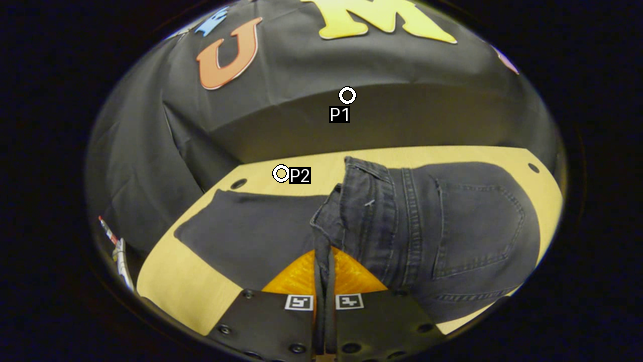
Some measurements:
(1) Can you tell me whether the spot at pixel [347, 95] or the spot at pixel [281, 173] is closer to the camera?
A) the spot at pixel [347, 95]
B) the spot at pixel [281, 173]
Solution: A) the spot at pixel [347, 95]
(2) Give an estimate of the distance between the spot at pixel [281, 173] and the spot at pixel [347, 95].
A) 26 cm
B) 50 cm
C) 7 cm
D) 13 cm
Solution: A) 26 cm
